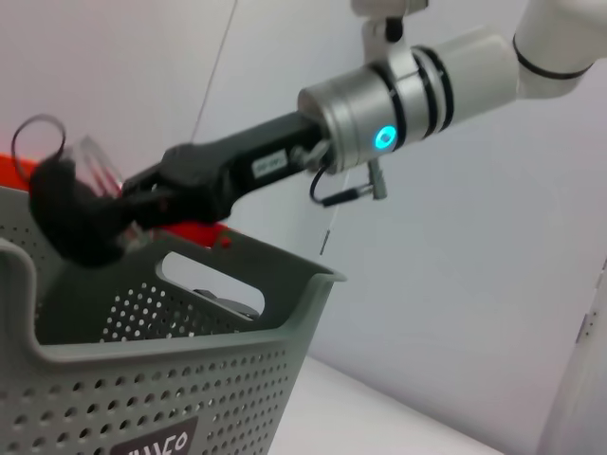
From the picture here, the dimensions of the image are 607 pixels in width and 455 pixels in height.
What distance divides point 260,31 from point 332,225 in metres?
0.364

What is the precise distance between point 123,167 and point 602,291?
2.018 feet

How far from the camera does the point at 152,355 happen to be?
231 millimetres

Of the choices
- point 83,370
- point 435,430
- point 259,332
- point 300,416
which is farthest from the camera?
point 435,430

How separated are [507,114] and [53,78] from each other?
2.001 feet

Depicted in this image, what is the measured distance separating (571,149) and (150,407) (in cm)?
70.7

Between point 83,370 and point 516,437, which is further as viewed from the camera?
point 516,437

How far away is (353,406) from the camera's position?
750mm

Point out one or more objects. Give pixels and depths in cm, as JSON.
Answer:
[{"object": "bin", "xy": [142, 380], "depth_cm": 23.9}]

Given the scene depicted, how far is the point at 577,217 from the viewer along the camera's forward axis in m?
0.772

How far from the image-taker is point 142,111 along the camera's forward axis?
52.6cm

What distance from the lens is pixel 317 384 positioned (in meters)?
0.788

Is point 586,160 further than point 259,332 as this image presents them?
Yes

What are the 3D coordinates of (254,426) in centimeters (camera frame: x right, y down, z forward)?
(-2.6, 11.9, 35.3)

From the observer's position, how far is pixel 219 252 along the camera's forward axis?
47.3 centimetres

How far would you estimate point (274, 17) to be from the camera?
64.5 cm

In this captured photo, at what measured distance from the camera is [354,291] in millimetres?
893

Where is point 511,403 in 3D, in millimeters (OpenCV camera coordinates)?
(290, 233, 789)
